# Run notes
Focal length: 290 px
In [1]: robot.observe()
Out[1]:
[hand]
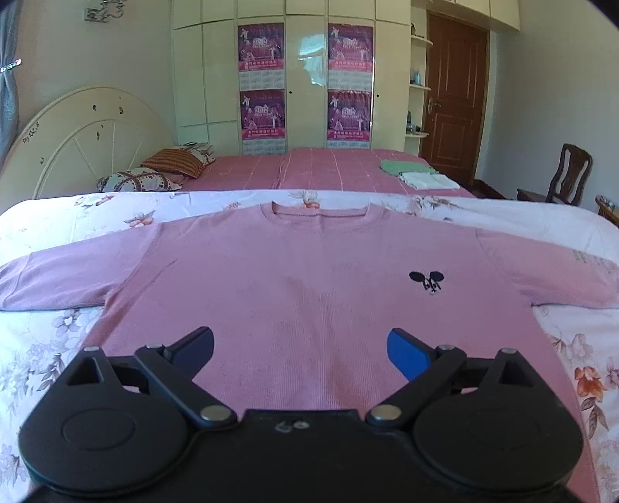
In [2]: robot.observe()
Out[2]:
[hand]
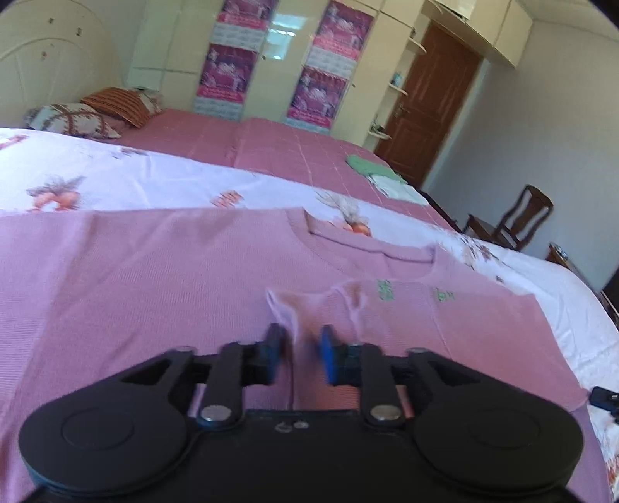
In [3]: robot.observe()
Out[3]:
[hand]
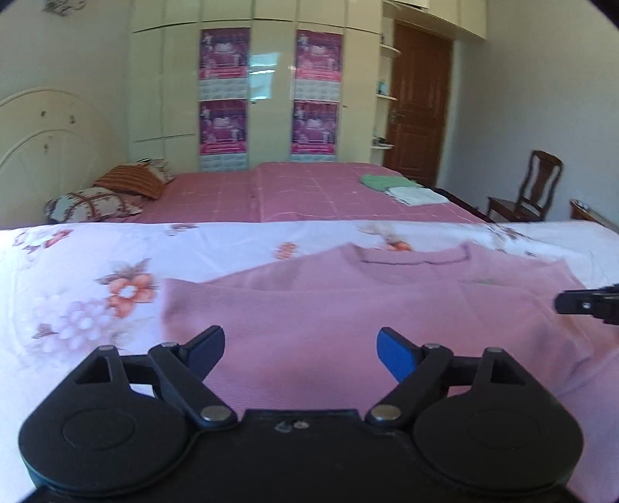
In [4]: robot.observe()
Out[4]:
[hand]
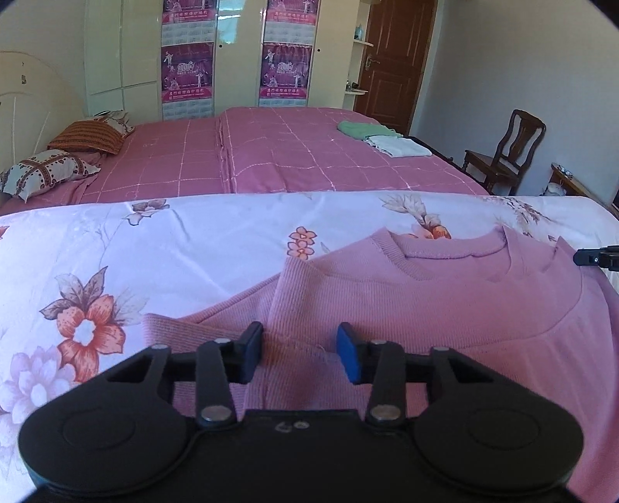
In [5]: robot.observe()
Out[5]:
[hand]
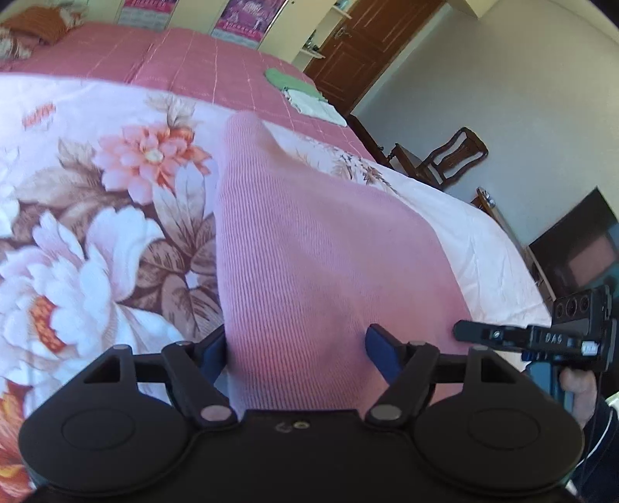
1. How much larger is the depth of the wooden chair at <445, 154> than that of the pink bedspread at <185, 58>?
The gap is 4.4 feet.
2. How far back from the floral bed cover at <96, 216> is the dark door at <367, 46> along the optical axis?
The dark door at <367, 46> is farther by 7.2 feet.
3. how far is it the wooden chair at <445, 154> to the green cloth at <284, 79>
Estimated: 5.6 feet.
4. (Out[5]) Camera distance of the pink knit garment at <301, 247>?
Roughly 0.5 feet from the viewpoint.
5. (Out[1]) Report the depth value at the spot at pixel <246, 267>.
Around 1.1 feet.
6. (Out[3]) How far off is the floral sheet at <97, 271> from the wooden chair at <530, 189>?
Estimated: 9.4 feet.
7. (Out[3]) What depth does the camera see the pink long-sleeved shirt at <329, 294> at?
0.8 feet or so.
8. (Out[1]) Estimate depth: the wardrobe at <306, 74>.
Its depth is about 6.7 feet.
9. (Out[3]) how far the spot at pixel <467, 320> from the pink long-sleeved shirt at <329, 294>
Roughly 0.4 feet.
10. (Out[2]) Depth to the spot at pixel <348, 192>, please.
3.5 feet from the camera.
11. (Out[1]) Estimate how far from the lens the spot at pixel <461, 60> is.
The depth is 7.2 feet.
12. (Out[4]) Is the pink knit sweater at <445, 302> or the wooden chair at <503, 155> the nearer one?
The pink knit sweater is closest.
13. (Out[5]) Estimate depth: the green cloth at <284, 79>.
Approximately 3.9 feet.
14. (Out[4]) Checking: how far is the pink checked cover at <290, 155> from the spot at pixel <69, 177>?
Around 2.7 feet, point to point.
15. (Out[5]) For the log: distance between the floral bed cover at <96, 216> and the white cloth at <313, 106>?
Best guess: 4.0 feet.
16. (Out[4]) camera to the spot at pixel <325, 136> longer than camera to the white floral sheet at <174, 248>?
Yes
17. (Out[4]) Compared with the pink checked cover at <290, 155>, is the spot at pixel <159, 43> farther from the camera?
Yes
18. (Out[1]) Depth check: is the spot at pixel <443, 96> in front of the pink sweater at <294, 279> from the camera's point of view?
No
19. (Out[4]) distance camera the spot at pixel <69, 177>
2.4 feet or so.
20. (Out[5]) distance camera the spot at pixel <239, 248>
The spot at pixel <239, 248> sits about 0.4 feet away.
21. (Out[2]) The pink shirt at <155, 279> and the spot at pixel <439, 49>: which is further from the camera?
The spot at pixel <439, 49> is deeper.
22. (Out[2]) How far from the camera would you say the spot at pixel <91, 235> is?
Its depth is about 0.5 feet.
